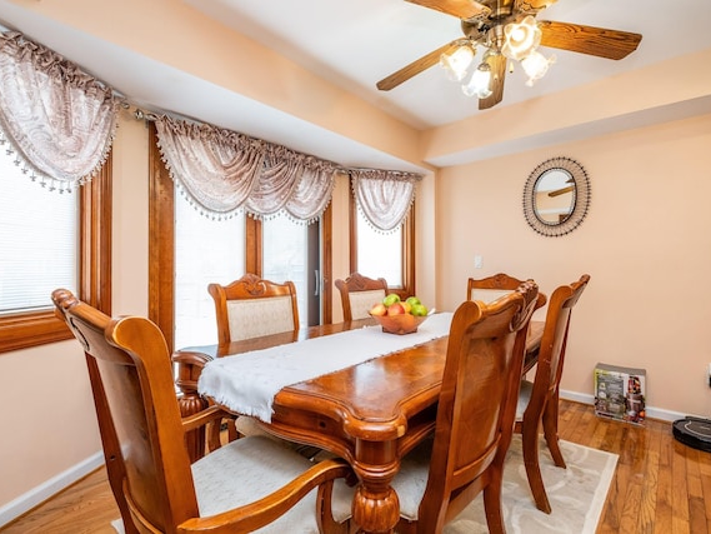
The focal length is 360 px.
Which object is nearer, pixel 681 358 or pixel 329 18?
pixel 329 18

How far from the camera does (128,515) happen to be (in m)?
0.98

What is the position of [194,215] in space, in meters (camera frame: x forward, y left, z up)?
(2.48, 1.12, 0.35)

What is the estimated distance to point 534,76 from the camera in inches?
62.6

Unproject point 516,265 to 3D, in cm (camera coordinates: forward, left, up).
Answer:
(343, -149, 1)

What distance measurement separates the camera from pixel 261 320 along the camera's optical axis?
2028 mm

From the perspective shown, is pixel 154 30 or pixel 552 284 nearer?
pixel 154 30

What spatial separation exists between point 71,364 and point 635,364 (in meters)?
3.81

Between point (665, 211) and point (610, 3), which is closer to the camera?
point (610, 3)

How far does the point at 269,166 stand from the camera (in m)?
2.81

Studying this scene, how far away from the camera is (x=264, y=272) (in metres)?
2.91

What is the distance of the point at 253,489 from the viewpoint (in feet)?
3.42

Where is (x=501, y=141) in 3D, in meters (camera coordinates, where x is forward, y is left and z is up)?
(3.10, -1.22, 1.05)

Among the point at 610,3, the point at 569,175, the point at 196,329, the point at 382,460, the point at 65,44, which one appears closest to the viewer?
the point at 382,460

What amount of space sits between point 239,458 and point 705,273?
127 inches

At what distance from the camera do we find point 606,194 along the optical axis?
2987 millimetres

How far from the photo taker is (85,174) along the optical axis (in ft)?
5.81

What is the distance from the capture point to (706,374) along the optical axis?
8.63 ft

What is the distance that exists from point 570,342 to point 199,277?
305cm

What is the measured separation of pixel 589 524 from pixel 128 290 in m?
2.62

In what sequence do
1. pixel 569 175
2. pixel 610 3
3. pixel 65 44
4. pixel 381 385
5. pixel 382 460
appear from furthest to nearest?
pixel 569 175, pixel 610 3, pixel 65 44, pixel 381 385, pixel 382 460

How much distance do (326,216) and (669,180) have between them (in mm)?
2637

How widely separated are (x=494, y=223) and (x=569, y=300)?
2.06 metres
